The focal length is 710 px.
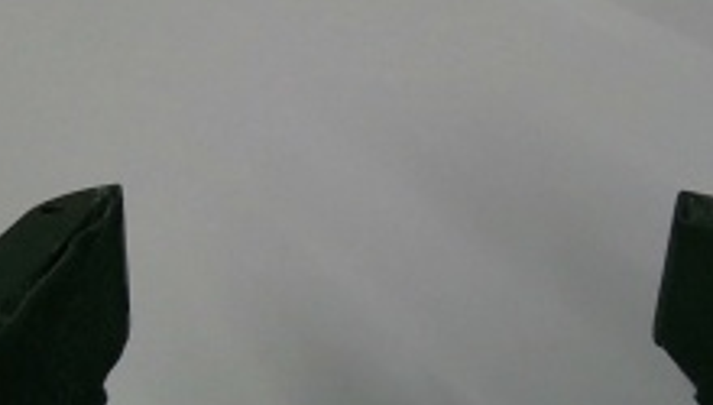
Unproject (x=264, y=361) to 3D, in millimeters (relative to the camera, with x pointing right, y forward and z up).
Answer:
(-21, 161, -36)

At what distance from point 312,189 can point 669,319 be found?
4.20 inches

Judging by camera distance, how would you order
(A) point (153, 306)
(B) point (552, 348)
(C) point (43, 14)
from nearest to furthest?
1. (B) point (552, 348)
2. (A) point (153, 306)
3. (C) point (43, 14)

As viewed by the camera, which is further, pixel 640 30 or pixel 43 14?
pixel 43 14

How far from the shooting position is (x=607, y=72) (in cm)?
19.7

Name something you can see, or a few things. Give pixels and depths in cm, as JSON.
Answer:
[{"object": "bare white bench", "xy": [319, 108], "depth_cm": 20.5}]

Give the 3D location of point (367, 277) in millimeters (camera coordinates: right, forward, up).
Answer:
(2, 170, -18)

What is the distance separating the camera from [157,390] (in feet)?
0.528

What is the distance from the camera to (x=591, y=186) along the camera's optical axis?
176 millimetres

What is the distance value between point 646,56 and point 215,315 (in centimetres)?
13.6

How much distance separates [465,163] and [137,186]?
0.092 m

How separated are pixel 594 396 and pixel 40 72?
0.655 ft

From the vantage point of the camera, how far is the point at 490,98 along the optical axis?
7.76 inches

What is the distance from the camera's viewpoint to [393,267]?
17.0 centimetres

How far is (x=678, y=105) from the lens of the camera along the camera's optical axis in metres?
0.186

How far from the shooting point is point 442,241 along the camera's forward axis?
0.172 m

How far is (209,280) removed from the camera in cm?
17.6

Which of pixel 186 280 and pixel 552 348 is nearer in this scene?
pixel 552 348
